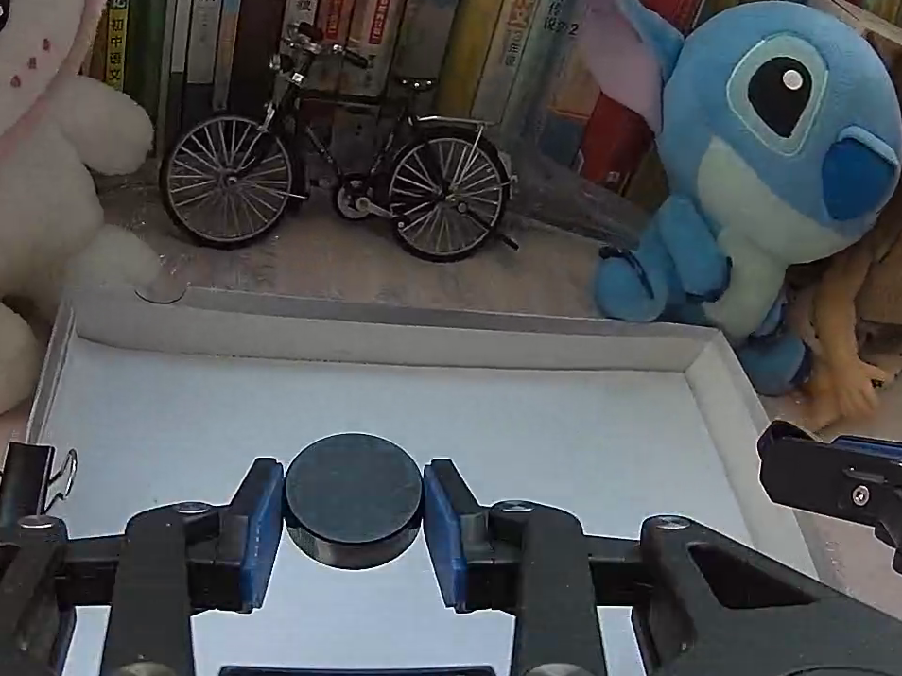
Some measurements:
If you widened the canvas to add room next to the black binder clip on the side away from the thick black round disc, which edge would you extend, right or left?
left
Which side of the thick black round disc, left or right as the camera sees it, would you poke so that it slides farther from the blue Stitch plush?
right
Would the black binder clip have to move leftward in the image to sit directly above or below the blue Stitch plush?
no
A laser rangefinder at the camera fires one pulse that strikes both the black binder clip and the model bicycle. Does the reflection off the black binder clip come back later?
no
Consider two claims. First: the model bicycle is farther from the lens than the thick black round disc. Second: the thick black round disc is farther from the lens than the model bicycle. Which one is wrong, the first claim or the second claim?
the second claim
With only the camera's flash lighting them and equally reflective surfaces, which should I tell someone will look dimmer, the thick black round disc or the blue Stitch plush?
the blue Stitch plush
